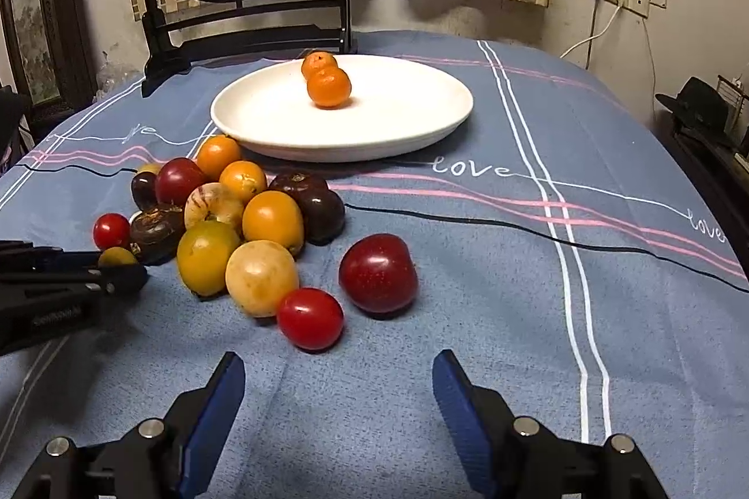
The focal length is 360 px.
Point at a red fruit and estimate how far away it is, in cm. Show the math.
Pixel: (308, 316)
Endpoints: (279, 303), (340, 334)
Size in pixels = √((340 - 279)² + (334 - 303)²) = 68 px
Physical size ≈ 3.1 cm
Depth = focal length × physical size / size in pixels = 360 × 3.1 / 68 = 16.4 cm
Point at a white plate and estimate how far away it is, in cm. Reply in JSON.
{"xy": [404, 105], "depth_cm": 33.7}
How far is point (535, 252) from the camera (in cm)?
19.1
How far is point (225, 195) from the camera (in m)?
0.208
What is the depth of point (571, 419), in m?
0.126
